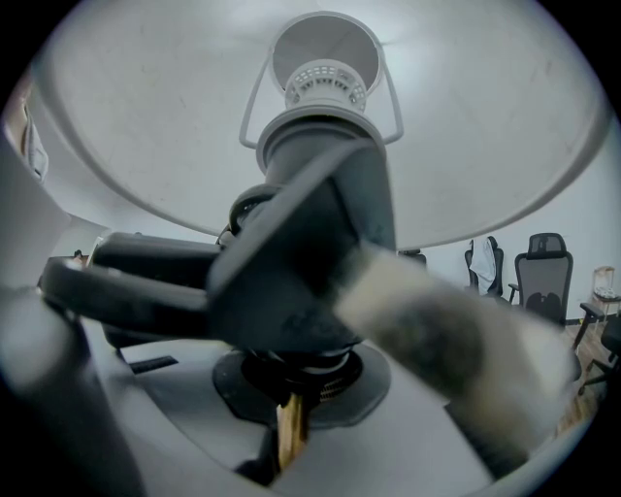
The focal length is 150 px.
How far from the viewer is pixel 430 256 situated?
69.81 inches
